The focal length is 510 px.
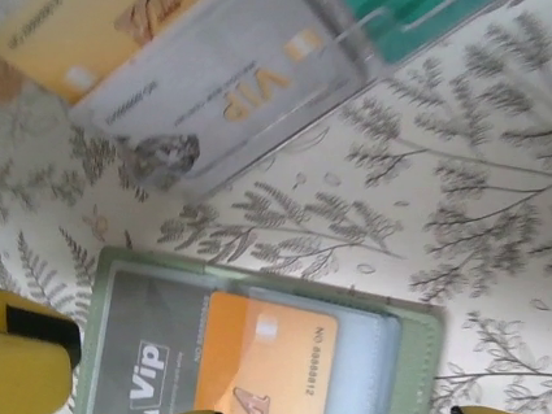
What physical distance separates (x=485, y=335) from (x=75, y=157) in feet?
0.683

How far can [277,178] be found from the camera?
0.683 feet

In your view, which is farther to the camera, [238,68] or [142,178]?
[142,178]

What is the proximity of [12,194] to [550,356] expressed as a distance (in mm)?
268

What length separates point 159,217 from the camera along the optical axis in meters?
0.235

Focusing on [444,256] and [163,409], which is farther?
[163,409]

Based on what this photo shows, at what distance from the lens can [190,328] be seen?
210mm

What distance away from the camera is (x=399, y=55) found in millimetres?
185

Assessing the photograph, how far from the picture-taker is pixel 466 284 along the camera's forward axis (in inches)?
6.60

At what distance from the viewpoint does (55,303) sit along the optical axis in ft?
0.855

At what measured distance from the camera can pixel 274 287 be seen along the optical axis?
0.201 metres

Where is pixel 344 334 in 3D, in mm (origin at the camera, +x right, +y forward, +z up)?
(25, 178, -46)

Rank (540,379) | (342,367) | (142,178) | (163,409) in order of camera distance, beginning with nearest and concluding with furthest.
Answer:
1. (540,379)
2. (342,367)
3. (163,409)
4. (142,178)

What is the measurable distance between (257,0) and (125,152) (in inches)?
4.42

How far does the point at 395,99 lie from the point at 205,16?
0.237ft

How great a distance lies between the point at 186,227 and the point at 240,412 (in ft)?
0.268

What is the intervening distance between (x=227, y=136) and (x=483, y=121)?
9.6 centimetres

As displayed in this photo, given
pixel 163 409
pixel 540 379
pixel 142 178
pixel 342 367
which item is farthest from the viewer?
pixel 142 178

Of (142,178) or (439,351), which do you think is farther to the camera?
(142,178)

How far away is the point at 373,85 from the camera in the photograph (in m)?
0.193

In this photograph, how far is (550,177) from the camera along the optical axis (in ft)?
0.521

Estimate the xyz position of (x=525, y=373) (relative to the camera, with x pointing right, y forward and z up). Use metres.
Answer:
(0.082, 0.155, -0.055)

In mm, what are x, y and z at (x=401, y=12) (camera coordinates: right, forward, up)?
(43, 171, 66)
